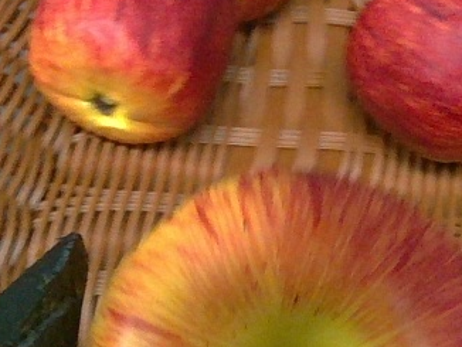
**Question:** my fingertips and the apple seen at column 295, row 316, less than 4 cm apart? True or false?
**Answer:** True.

